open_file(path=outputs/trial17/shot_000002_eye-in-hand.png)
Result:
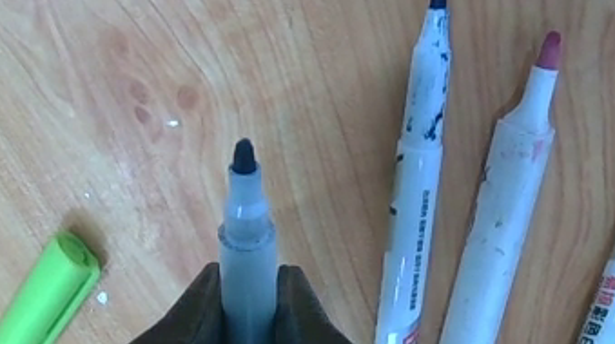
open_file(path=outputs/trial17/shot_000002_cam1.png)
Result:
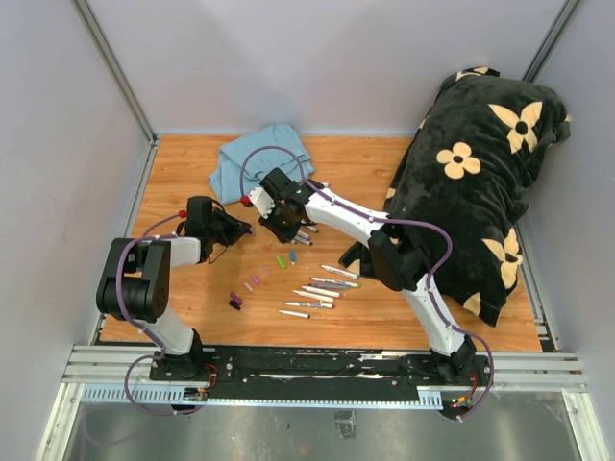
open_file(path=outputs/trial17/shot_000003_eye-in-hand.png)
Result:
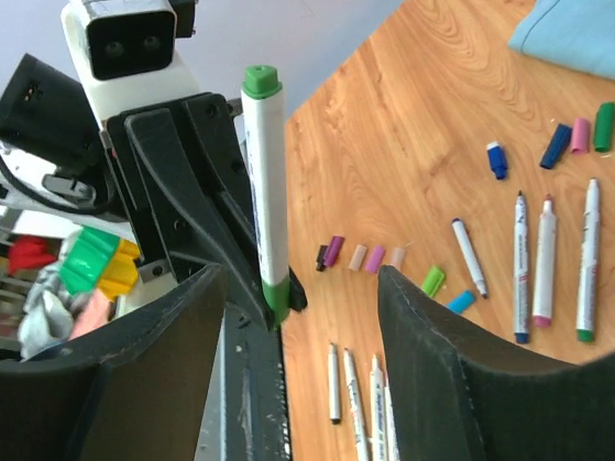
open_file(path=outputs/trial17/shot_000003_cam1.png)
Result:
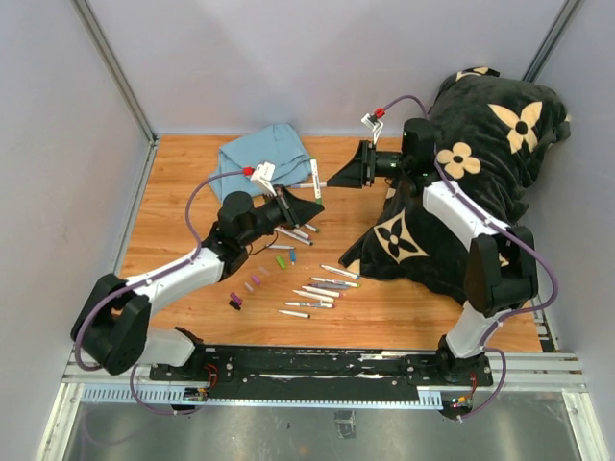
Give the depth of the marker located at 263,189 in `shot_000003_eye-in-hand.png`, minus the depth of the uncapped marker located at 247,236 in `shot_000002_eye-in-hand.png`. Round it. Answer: 2 in.
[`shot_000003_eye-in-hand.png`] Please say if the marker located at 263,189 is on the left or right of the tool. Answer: Left.
